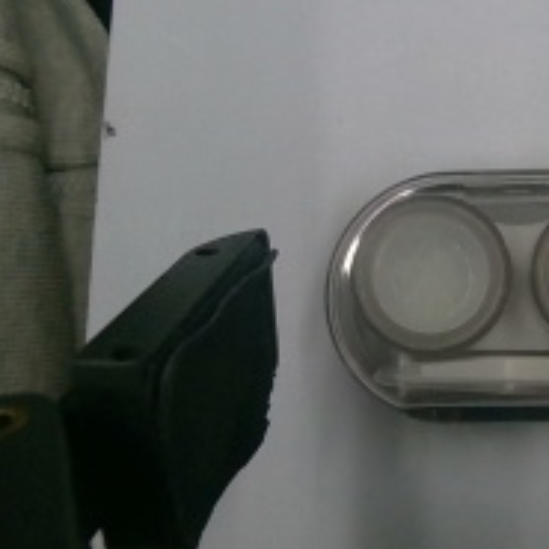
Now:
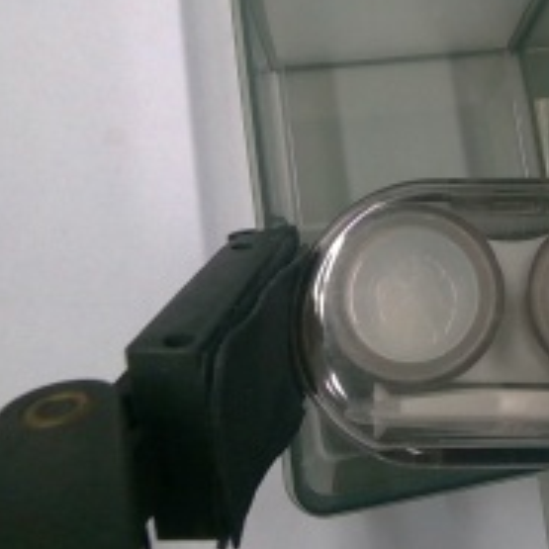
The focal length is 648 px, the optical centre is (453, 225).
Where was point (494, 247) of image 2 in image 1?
moved
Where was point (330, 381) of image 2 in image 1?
moved
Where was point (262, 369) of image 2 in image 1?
on the gripper
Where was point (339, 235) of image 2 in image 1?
moved
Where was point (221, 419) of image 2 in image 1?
on the gripper
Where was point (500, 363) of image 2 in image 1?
moved
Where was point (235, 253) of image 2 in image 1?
on the gripper
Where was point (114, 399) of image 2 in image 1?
on the gripper
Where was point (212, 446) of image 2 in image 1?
on the gripper
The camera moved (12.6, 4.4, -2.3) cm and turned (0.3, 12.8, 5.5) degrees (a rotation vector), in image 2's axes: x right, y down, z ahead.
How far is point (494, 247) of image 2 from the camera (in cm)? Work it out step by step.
Match in image 1: it moved, so can't triangulate
Depth ~ 8.6 cm
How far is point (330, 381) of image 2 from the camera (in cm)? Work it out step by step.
Match in image 1: it moved, so can't triangulate
Depth ~ 8.3 cm
